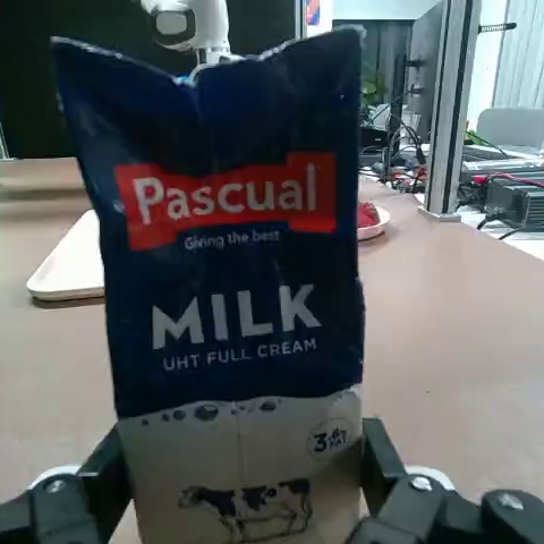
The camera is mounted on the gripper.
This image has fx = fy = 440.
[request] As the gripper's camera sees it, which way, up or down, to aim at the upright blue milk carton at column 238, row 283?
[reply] Up
